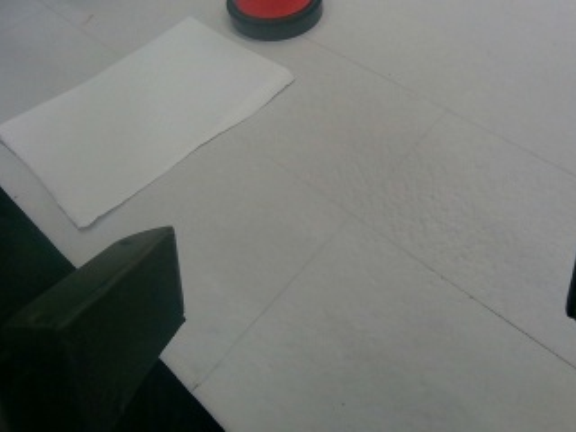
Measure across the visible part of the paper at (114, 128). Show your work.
True size ≈ 14.7 cm
Edge pixels: (40, 178), (238, 46)
Apparent size = √((238 − 40)² + (178 − 46)²) = 238 px
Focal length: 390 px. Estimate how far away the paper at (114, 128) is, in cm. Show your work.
Depth = focal length × true size / apparent size = 390 × 14.7 / 238 = 24.1 cm
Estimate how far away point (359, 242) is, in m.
0.193
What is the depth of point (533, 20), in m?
0.271
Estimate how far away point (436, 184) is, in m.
0.207
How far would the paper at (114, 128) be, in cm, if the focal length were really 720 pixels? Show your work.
Depth = focal length × true size / apparent size = 720 × 14.7 / 238 = 44.5 cm
